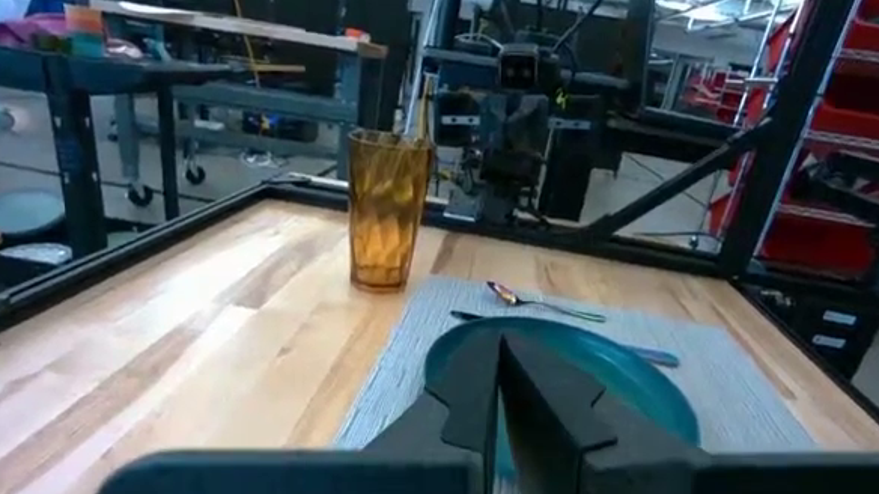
<question>How far forward is the spoon at [501, 291], measured from the fingertips along where the gripper points?</question>
<answer>41.1 cm</answer>
<question>What's the lateral misalignment of the plate at [635, 381] relative to the jaws?</question>
<answer>right 14.3 cm</answer>
<question>Robot, how far forward along the gripper's pointing direction is the plate at [635, 381] from your fingertips?</question>
<answer>25.8 cm</answer>
<question>Relative to my fingertips, how far to the side is the spoon at [501, 291]?</question>
<answer>right 4.2 cm</answer>
<question>Up or down, in the image from the gripper's camera, to point the fingers at the plate at [635, 381]?</question>
<answer>down</answer>
